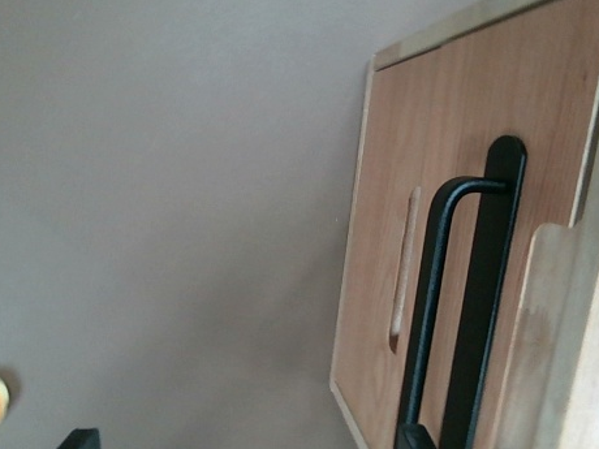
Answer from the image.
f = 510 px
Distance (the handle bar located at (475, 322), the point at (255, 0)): 0.341 m
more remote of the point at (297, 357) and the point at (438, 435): the point at (297, 357)
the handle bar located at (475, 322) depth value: 0.247 m
